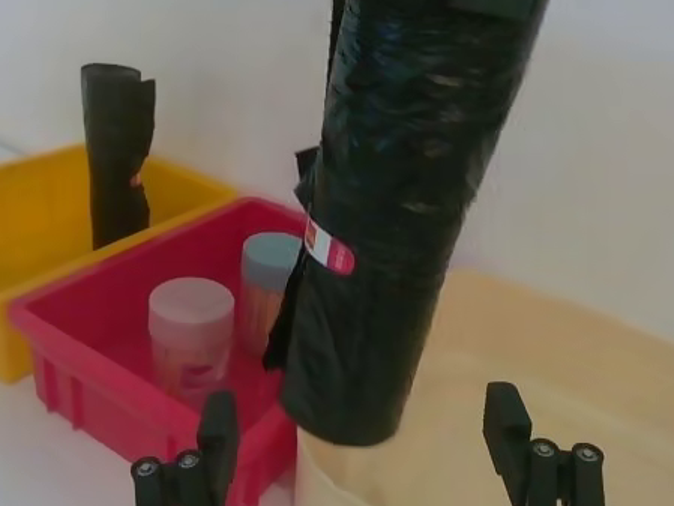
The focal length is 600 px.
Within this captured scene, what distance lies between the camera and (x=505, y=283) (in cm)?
44.8

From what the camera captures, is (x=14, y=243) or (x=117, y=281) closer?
(x=117, y=281)

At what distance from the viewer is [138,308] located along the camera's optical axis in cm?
43.1

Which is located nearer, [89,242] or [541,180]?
[541,180]

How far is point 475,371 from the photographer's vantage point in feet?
1.530

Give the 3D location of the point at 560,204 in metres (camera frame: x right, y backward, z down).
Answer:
(0.157, -0.418, -0.034)

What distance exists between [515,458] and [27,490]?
0.283m

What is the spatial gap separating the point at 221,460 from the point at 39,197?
1.527 ft

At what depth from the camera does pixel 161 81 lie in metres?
0.551

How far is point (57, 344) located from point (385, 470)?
0.208 m

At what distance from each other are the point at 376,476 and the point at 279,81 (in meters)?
0.316

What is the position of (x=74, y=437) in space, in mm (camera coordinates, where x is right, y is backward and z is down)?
(-158, -350, 111)

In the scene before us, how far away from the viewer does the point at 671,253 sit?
395 mm

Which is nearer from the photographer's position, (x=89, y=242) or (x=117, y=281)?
(x=117, y=281)

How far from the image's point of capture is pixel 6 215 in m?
0.510

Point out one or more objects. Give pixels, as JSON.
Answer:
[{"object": "bag", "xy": [394, 215]}]

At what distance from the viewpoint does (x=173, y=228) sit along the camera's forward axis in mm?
449

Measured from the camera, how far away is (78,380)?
0.326 meters
